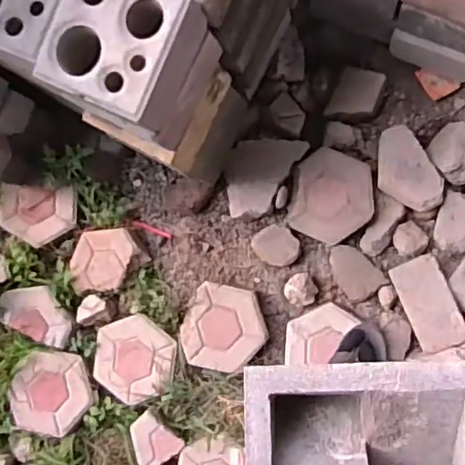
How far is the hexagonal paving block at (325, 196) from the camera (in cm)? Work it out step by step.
Endpoints: (328, 147), (328, 246)
Physical size ≈ 22.7 cm
Size in pixels = 246 − 147 = 99 px
Focal length ≈ 560 px
Distance from the camera = focal length × physical size / size in pixels = 560 × 22.7 / 99 = 128.4 cm
